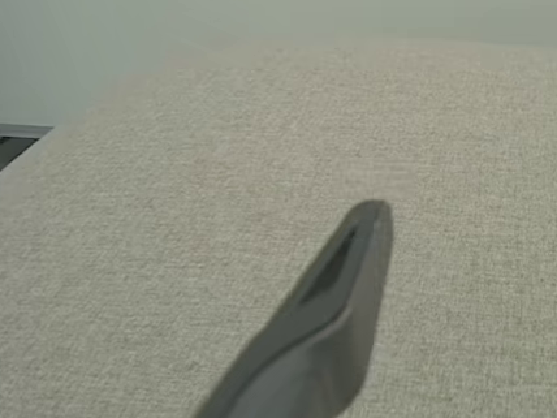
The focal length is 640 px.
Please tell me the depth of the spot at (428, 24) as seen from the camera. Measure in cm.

~74.1 centimetres.

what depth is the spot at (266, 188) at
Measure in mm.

~322 millimetres.

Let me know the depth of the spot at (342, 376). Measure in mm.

~84 millimetres.

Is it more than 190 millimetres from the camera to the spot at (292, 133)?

Yes.

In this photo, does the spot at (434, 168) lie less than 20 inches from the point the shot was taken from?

Yes.

